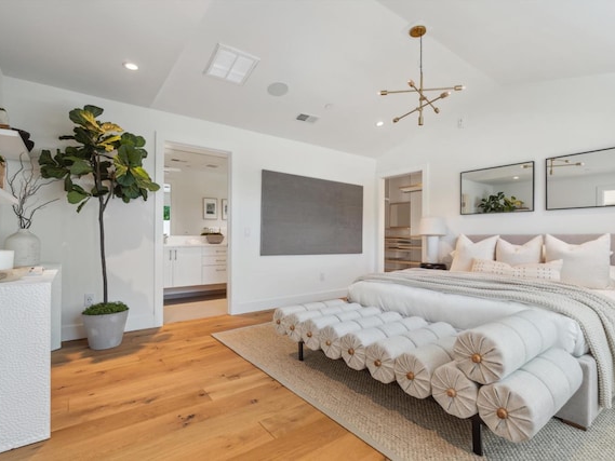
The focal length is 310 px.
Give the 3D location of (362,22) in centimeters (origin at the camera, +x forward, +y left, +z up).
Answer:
(280, -50, 189)

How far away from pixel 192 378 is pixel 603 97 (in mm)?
4758

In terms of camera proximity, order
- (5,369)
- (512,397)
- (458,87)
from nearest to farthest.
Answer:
(512,397)
(5,369)
(458,87)

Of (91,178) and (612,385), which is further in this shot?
(91,178)

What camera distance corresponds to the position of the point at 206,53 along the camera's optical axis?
2879 millimetres

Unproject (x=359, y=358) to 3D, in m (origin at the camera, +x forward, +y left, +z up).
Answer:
(1.85, -0.31, -0.77)

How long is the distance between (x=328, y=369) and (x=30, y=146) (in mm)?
3104

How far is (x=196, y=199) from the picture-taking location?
6.38 metres

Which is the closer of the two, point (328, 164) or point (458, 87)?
point (458, 87)

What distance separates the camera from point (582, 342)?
5.62ft

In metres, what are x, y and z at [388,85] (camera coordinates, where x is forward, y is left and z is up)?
(3.67, -0.96, 1.71)

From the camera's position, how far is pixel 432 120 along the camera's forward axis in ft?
15.2

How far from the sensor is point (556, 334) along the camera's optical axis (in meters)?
1.66

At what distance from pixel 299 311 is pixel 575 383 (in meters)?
1.72

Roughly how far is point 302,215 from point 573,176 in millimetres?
3311

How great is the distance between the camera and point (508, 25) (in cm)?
267

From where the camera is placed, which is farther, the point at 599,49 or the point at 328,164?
the point at 328,164

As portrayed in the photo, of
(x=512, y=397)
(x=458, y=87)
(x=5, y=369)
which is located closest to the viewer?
(x=512, y=397)

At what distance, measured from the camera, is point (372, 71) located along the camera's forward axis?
3432 millimetres

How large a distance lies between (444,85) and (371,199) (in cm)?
223

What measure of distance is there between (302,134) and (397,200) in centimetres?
347

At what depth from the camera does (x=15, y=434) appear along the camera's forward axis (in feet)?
5.03

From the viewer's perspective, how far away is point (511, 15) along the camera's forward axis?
8.33 feet
